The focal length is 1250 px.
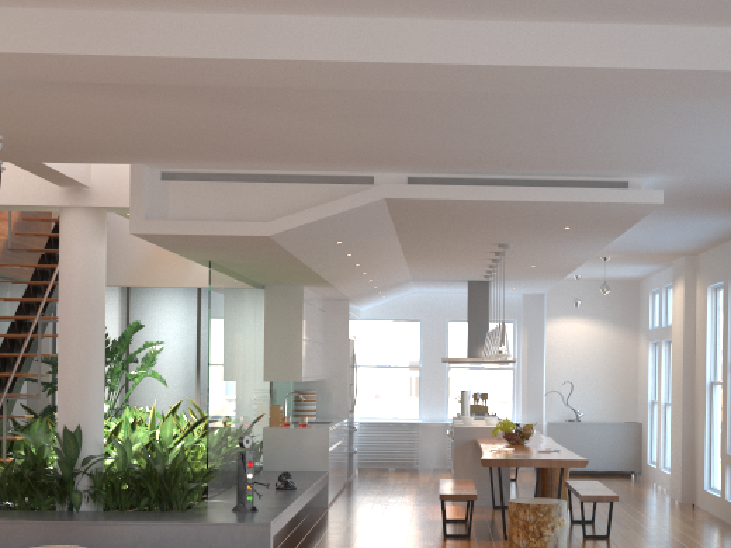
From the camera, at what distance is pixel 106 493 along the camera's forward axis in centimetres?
915

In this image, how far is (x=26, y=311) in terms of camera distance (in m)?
11.6

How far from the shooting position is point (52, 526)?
8575 mm

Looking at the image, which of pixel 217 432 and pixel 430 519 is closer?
pixel 217 432

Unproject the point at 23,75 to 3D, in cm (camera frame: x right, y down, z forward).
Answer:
(-140, -81, 543)

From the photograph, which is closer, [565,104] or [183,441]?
[565,104]

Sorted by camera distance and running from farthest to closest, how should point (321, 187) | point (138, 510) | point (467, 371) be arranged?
point (467, 371) > point (138, 510) > point (321, 187)

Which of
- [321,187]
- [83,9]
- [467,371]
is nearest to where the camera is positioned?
[83,9]

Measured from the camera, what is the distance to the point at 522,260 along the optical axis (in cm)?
1238

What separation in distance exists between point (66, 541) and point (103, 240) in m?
2.24

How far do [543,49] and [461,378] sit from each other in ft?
43.5

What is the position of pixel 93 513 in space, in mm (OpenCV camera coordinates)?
(-1927, 1711, 9022)

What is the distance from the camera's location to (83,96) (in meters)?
6.20

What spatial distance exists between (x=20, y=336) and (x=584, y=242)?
4892mm

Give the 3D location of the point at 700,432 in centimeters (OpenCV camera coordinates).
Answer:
(354, 166, 1284)

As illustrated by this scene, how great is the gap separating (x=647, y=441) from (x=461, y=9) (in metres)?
12.3

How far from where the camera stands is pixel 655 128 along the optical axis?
21.3 ft

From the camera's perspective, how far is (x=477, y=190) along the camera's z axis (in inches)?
317

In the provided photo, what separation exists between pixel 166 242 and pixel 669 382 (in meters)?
8.46

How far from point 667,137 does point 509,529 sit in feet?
13.1

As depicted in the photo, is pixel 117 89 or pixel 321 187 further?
pixel 321 187

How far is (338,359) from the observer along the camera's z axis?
605 inches

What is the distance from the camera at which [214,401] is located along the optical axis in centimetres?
1022
